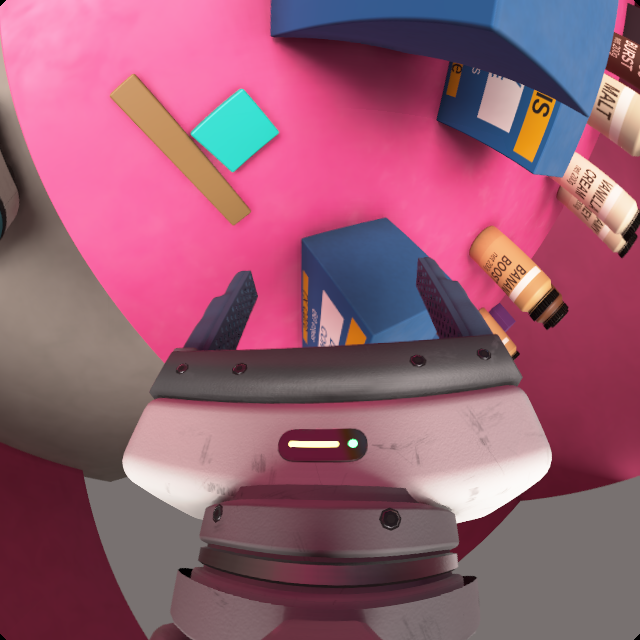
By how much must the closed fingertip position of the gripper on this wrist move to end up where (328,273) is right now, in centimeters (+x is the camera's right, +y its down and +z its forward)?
(-0.1, -1.8, 9.4)

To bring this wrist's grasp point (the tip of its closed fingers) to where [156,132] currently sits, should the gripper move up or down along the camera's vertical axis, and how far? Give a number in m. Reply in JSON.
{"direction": "up", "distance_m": 0.103}

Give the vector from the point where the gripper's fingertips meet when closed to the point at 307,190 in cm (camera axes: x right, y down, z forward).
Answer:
(-2.1, -9.9, 7.9)

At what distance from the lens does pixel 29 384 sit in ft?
3.051

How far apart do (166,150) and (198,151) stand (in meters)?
0.025

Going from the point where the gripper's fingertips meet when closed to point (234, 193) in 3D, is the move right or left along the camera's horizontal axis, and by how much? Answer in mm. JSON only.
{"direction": "left", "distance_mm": 81}

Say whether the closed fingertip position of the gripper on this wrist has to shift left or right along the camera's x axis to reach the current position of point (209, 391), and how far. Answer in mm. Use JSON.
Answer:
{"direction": "left", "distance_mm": 40}

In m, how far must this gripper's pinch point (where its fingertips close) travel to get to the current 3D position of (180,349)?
0.098

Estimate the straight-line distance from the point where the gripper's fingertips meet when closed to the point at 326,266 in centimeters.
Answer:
10.2

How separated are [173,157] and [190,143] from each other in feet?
0.053

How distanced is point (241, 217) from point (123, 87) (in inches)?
6.04

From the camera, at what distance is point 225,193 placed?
19.8 cm

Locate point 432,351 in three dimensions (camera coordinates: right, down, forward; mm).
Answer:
(32, 9, 72)

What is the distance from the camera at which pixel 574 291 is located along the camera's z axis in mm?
1195

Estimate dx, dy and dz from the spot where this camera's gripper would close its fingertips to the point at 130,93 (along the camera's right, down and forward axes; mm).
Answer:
(-130, -119, -63)

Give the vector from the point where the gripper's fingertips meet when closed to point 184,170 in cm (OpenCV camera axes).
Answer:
(-11.1, -8.6, 0.3)

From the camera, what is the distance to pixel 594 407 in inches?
45.57

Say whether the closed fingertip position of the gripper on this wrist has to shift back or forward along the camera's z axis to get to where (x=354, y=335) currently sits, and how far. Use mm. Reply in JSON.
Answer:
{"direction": "forward", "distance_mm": 89}

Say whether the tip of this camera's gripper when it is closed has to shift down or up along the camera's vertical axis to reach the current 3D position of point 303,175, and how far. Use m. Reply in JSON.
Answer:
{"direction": "up", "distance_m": 0.107}

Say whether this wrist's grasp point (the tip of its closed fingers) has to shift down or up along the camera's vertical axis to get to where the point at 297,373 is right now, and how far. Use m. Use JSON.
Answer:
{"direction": "down", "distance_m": 0.041}
